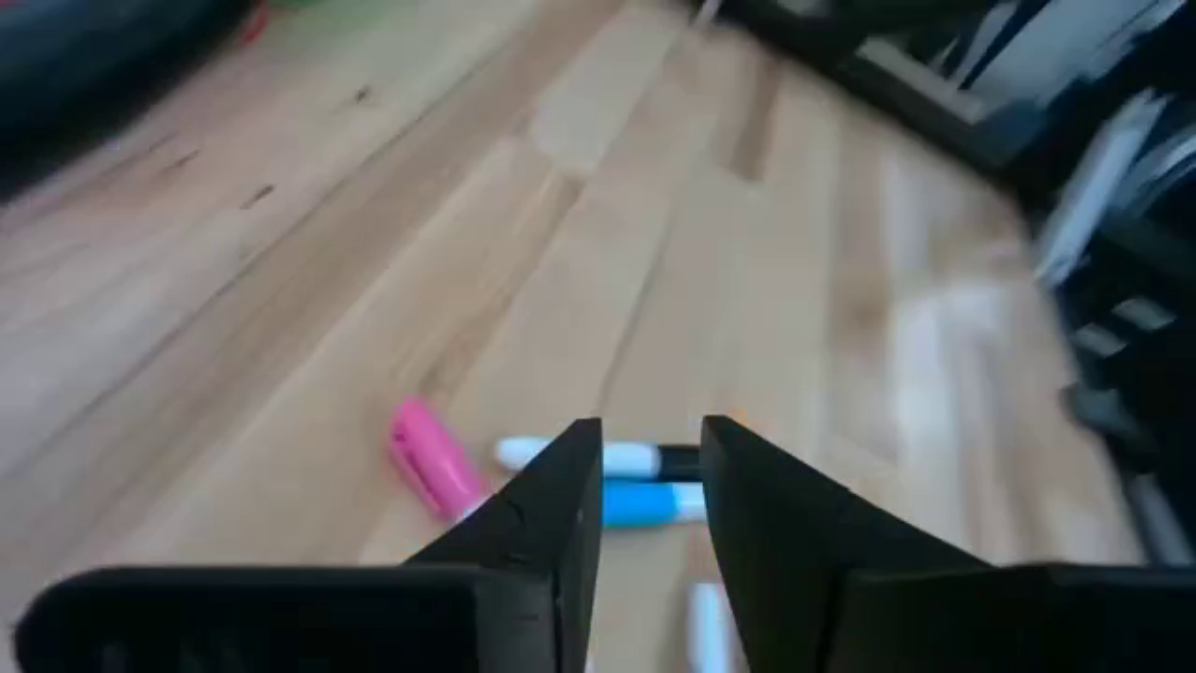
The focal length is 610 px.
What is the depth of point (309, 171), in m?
0.223
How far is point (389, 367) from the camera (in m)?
0.190
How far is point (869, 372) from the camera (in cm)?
28.8
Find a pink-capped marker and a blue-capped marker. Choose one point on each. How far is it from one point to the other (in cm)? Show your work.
Pink-capped marker: pixel (438, 470), depth ≈ 16.6 cm
Blue-capped marker: pixel (641, 503), depth ≈ 18.5 cm
Offset across the image ≈ 5.9 cm
Depth offset = 18.5 - 16.6 = 1.9 cm
Straight-line distance = sqrt(offset across the image^2 + depth offset^2) = sqrt(5.9^2 + 1.9^2) = 6.2 cm
